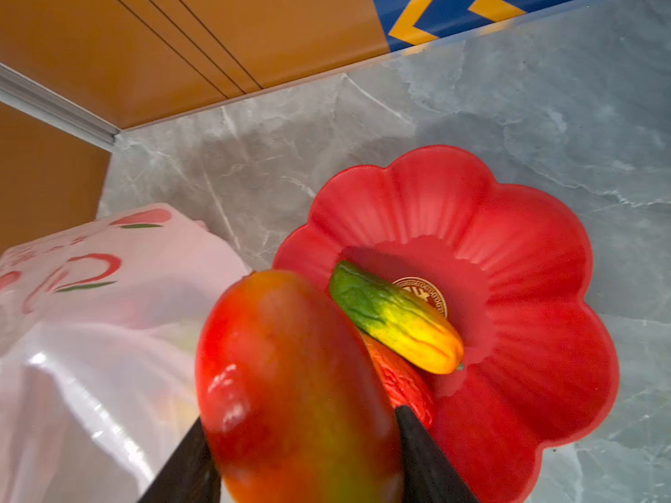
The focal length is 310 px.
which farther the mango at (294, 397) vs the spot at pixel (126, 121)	The spot at pixel (126, 121).
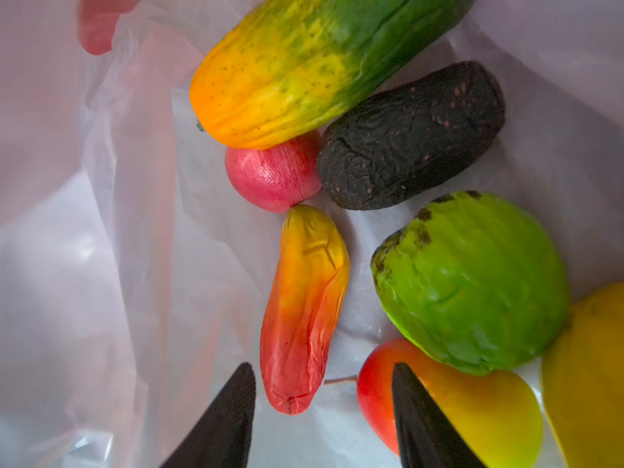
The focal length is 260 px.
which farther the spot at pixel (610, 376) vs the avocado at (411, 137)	The avocado at (411, 137).
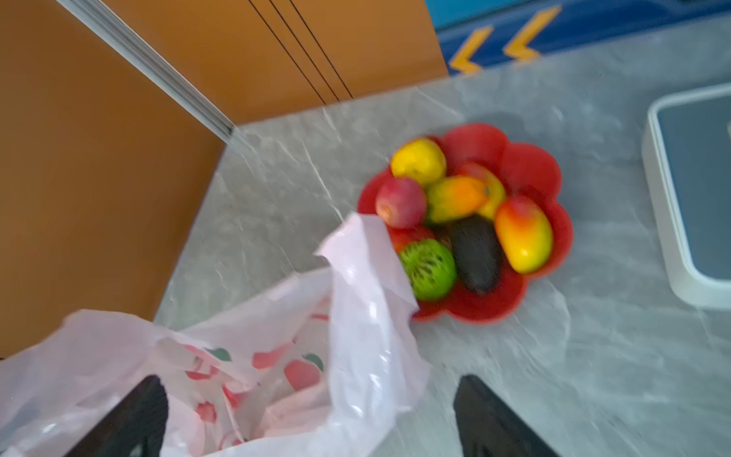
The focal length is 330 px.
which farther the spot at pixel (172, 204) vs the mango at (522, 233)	The spot at pixel (172, 204).
